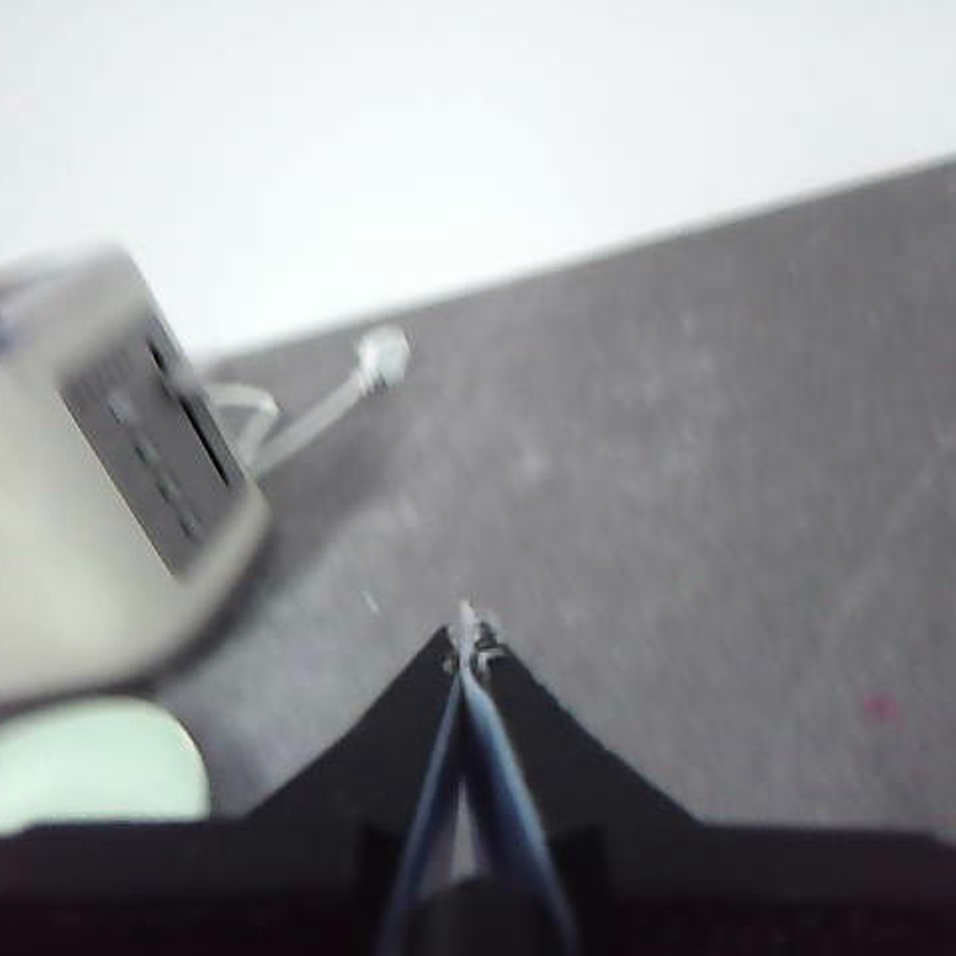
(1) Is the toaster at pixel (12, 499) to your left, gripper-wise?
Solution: yep
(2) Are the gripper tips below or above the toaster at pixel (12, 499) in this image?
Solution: below
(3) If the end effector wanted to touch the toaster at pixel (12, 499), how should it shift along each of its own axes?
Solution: 190 mm to the left, then 75 mm down, then 237 mm forward
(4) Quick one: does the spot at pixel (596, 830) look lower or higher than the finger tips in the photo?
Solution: lower
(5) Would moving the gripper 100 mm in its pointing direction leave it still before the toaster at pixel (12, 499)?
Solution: yep
